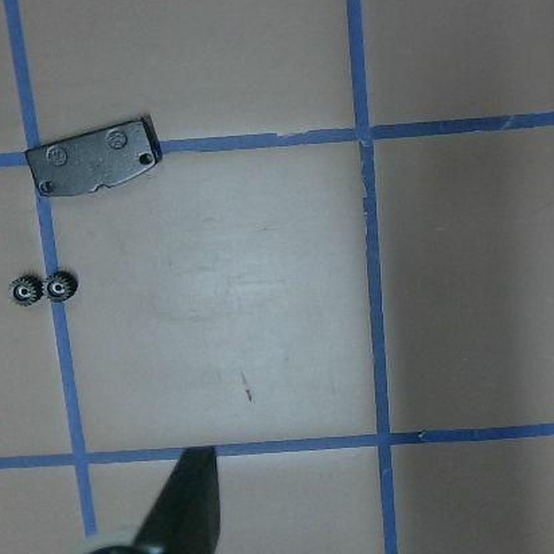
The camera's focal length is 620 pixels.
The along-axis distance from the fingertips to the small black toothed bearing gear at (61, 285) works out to 0.299 m.
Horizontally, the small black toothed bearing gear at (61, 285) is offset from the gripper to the left.
